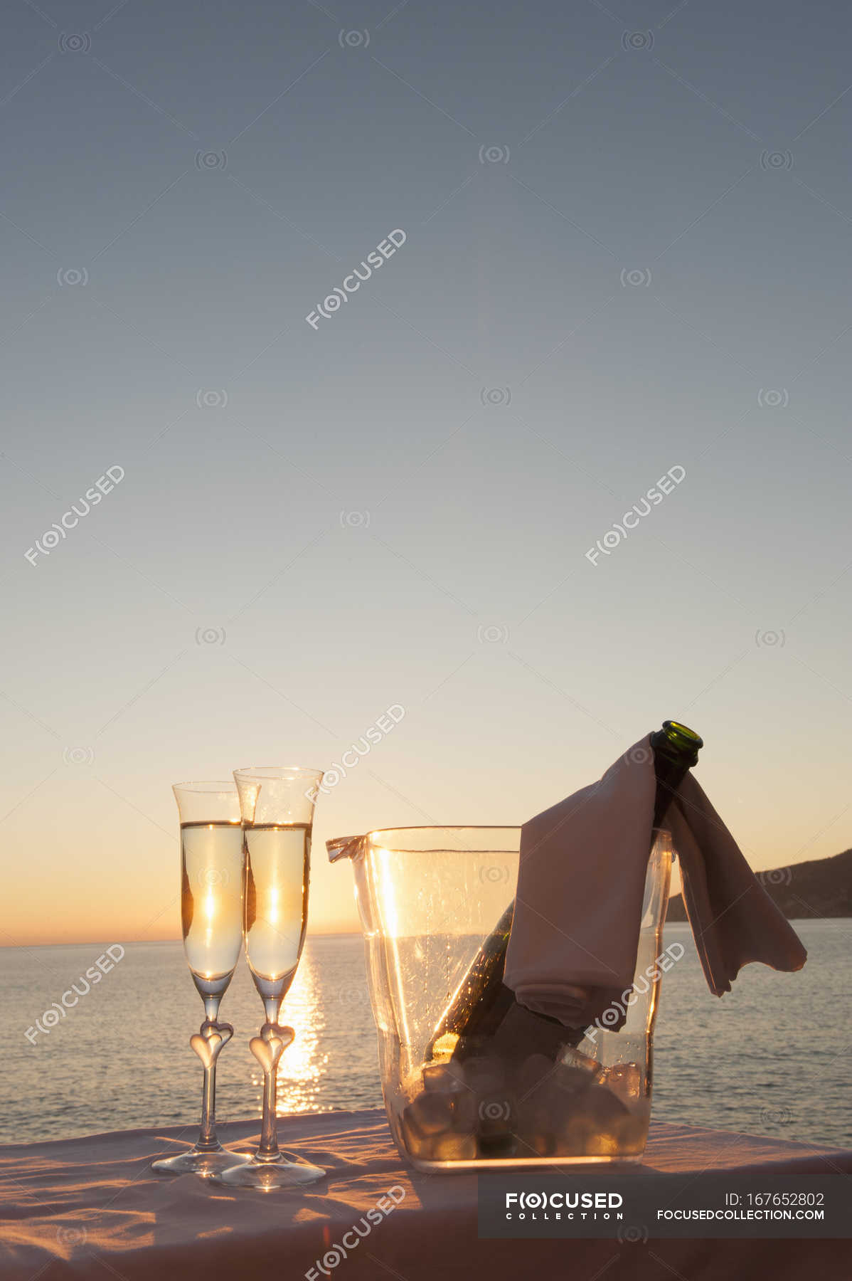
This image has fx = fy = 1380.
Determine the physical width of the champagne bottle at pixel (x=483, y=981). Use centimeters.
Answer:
7.7 cm
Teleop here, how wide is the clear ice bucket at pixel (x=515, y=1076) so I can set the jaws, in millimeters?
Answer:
196 mm
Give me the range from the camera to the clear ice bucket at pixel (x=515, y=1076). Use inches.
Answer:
29.3 in
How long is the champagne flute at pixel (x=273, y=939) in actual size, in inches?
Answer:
9.6 in
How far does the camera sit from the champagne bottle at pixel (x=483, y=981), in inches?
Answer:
31.2 in
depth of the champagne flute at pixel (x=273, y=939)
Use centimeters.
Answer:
78.2 cm
